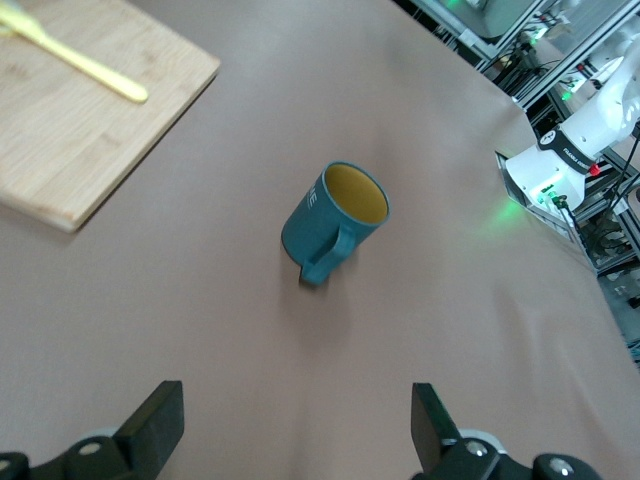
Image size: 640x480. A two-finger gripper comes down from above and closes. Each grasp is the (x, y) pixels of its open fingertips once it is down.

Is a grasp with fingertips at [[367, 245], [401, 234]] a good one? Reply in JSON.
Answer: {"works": false, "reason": "finger_hits_object"}

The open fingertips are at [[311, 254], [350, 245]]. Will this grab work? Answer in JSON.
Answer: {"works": false, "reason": "finger_hits_object"}

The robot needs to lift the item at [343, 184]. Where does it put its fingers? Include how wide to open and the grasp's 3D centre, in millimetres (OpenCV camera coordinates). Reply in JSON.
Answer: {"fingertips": [[308, 180], [372, 241]], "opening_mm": 90, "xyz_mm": [18, -34, 395]}

